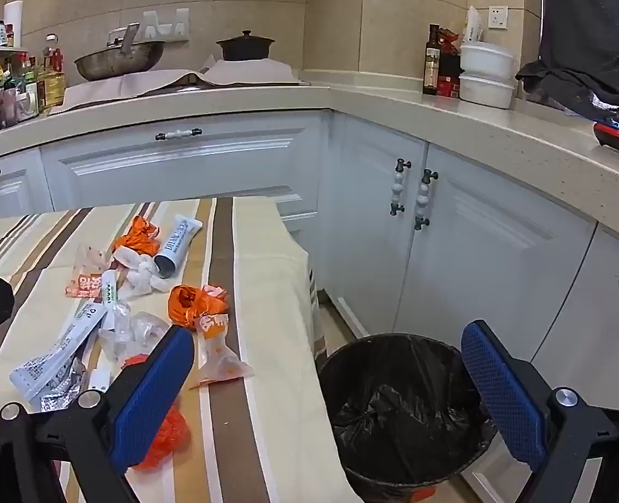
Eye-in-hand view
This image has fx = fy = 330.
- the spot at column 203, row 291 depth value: 29.4 centimetres
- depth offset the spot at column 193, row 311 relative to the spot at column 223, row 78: -47.8 centimetres
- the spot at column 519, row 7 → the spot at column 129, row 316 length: 123.6 centimetres
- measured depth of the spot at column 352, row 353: 51.7 centimetres
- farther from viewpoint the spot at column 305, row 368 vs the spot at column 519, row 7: The spot at column 519, row 7
